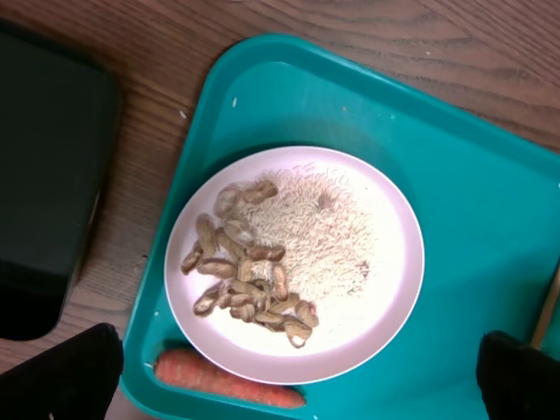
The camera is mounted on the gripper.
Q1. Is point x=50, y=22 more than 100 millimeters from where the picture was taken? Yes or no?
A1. Yes

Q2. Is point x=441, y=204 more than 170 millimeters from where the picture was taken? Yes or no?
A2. Yes

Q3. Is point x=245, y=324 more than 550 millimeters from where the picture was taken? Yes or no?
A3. No

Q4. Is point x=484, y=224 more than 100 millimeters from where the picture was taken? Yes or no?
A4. Yes

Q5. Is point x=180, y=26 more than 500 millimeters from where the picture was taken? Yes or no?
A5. No

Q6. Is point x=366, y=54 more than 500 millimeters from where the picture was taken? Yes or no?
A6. No

